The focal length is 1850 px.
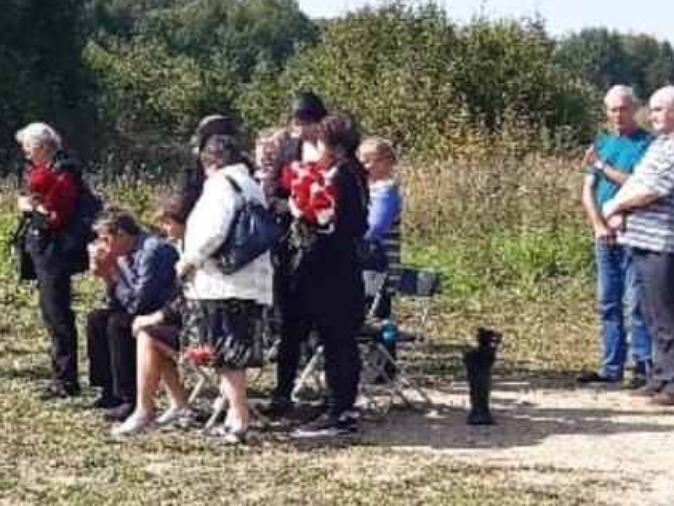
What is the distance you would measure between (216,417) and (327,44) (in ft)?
86.1

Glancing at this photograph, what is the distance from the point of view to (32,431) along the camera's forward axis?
1026 cm

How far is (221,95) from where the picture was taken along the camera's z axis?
48.7m

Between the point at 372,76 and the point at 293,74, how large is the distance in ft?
20.4

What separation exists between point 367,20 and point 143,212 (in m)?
12.8

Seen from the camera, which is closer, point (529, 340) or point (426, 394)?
point (426, 394)

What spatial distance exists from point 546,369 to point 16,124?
96.9 ft

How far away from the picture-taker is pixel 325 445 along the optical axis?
10001mm

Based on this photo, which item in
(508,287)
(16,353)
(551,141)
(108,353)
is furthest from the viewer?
(551,141)

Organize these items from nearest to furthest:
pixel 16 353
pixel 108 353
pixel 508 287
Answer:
pixel 108 353, pixel 16 353, pixel 508 287

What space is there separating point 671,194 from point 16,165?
93.3 ft

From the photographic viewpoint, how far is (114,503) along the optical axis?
27.5 ft

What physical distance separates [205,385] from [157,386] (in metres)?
0.87

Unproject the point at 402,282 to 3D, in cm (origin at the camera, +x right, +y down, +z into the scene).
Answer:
(39, 18, 1110)

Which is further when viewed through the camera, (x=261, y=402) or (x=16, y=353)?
(x=16, y=353)

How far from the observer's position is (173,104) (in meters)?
48.8

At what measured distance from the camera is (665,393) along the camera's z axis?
1157 centimetres

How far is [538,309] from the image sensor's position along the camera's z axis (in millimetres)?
16624

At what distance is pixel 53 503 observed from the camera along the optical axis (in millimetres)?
8359

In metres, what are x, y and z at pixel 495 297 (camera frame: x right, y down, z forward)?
(1.50, 0.42, 17.51)

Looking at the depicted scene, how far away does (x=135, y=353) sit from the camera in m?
10.6

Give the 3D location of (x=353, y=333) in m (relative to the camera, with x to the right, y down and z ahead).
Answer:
(0.09, 0.45, 10.29)
